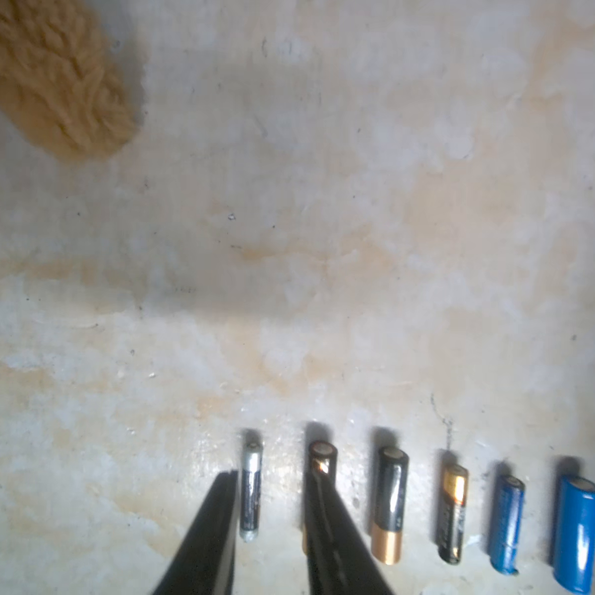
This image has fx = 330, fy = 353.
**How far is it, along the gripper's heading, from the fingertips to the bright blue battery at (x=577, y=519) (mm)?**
approx. 31 millimeters

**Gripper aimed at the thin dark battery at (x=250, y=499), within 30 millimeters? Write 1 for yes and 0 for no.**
0

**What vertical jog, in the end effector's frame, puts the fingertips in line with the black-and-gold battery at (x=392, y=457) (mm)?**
down: 43 millimeters

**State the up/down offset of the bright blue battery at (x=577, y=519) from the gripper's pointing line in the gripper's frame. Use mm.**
down: 66 millimeters

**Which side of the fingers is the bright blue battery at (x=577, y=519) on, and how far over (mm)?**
right: 136 millimeters

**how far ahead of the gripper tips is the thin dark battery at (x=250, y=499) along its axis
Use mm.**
approx. 40 millimeters

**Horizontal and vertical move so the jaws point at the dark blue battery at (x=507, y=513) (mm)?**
right: 107 millimeters; down: 67 millimeters

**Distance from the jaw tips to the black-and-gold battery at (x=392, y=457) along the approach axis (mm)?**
approx. 44 millimeters

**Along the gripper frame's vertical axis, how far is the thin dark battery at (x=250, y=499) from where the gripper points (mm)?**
down: 66 millimeters

